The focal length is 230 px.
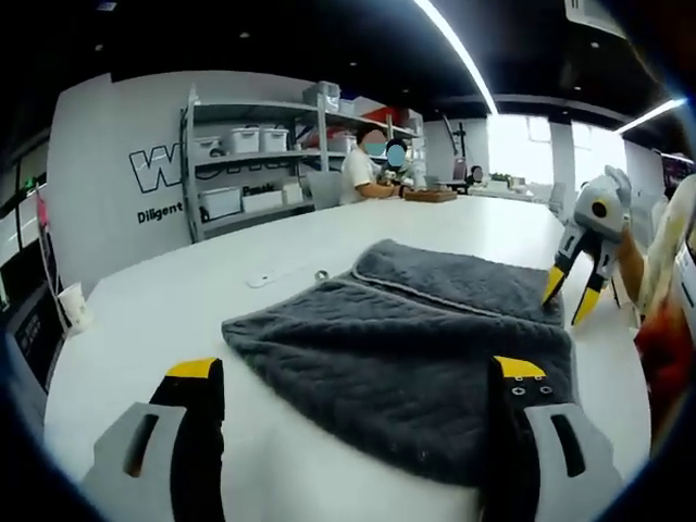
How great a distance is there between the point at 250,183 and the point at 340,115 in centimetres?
144.1

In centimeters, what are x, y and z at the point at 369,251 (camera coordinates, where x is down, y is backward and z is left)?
(-1.4, -39.6, -2.9)

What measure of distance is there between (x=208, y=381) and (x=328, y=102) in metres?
3.125

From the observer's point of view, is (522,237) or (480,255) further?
(522,237)

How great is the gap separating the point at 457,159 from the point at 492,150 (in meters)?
3.931

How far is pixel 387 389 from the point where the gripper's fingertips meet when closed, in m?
0.057

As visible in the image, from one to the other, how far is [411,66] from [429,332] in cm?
407.3

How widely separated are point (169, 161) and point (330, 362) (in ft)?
8.674

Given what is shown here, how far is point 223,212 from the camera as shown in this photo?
196.0cm

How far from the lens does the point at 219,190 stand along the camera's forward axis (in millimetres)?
1856

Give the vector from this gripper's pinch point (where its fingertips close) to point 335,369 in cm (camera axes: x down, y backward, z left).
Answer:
(3.8, -4.6, 1.1)

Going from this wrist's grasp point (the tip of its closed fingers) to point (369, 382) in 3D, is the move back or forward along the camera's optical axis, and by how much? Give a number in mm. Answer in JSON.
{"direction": "forward", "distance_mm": 32}

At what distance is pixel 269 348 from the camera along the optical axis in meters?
0.190

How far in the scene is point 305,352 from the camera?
0.189 meters

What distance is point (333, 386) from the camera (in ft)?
0.503

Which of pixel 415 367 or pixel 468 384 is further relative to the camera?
pixel 415 367

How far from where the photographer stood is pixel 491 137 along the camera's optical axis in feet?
14.719

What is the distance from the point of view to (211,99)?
1.803 m

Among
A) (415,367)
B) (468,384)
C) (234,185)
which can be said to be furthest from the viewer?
(234,185)

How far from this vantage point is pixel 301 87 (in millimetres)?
2662

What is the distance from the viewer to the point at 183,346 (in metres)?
0.207

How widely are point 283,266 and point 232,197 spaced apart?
6.512ft

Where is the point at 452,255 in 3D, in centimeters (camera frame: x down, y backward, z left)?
(-0.9, -41.1, -19.2)

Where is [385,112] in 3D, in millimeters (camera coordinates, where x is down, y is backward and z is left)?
(-3197, -4232, -720)

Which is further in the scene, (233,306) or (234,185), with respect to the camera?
(234,185)

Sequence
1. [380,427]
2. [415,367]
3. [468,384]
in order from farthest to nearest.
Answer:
1. [415,367]
2. [468,384]
3. [380,427]

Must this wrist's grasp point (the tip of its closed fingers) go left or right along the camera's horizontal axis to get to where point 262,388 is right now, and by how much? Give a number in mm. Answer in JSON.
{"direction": "left", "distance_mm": 74}
